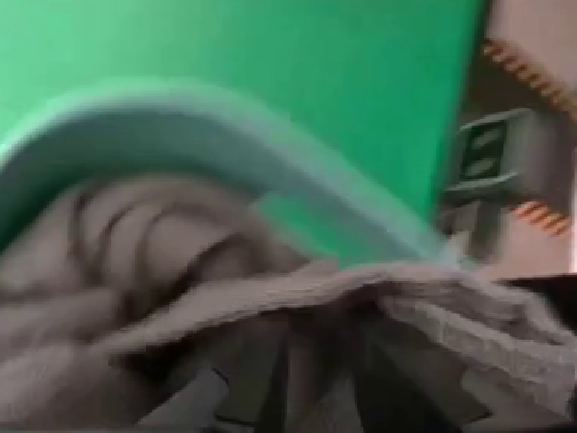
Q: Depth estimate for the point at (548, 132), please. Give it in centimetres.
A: That's 28.4 cm.
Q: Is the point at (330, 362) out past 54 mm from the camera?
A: yes
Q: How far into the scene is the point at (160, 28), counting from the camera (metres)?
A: 0.225 m from the camera.
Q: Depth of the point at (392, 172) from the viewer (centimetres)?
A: Close to 28.5 cm.
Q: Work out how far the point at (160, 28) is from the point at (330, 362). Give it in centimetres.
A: ~17.7 cm
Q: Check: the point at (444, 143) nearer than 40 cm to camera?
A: yes
